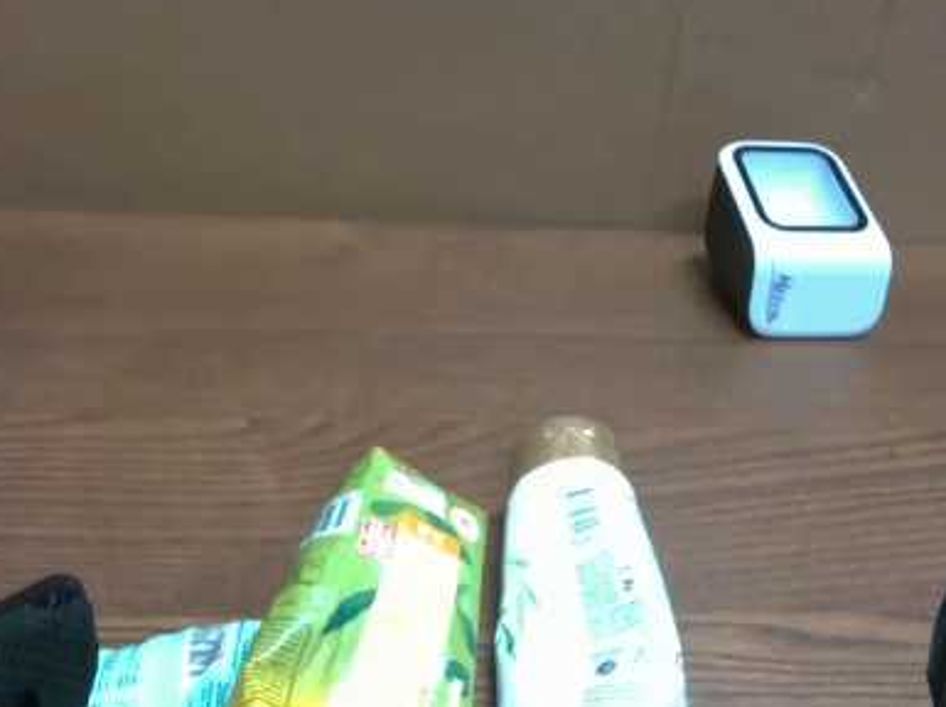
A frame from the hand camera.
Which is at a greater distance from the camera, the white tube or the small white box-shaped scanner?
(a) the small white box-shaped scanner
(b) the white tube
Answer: (a)
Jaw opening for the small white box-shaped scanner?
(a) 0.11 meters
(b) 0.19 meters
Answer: (a)
